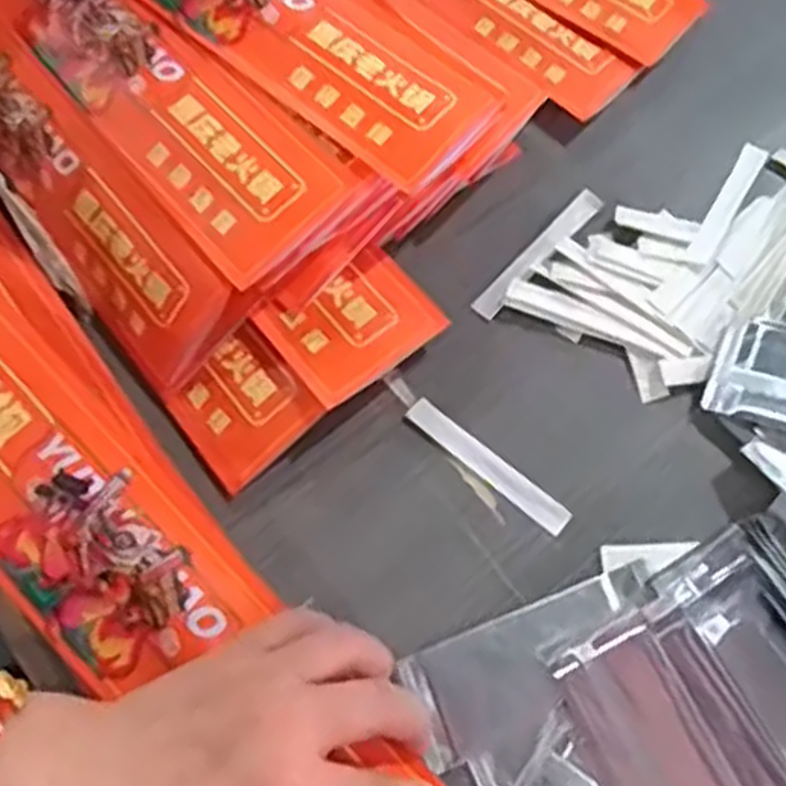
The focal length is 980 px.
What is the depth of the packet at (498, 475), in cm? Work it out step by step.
Endpoints: (408, 405), (565, 528)
Real size ≈ 9.6 cm
Size in the image = √((565 - 408)² + (528 - 405)²) = 199 px
Depth = focal length × real size / size in the image = 980 × 9.6 / 199 = 47.3 cm
